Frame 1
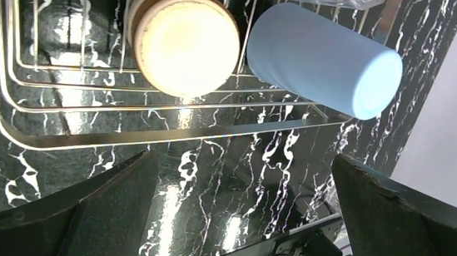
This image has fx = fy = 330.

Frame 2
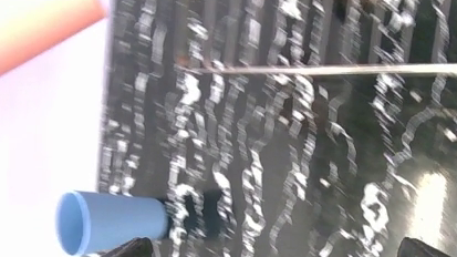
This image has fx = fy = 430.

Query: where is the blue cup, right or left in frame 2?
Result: left
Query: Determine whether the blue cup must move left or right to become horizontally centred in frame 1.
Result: left
